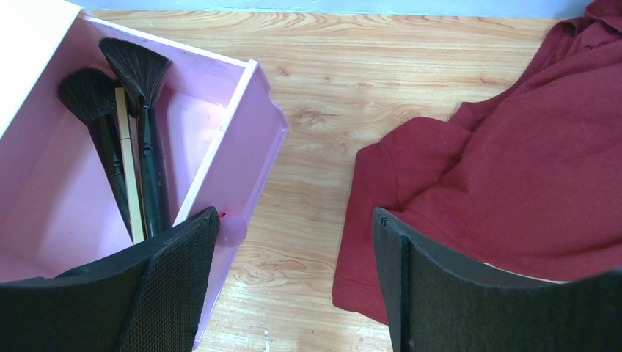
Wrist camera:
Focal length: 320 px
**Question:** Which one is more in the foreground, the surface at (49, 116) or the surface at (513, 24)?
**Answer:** surface at (49, 116)

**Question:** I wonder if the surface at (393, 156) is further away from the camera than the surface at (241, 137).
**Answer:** Yes.

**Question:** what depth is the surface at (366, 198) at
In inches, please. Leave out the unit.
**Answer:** 13.2

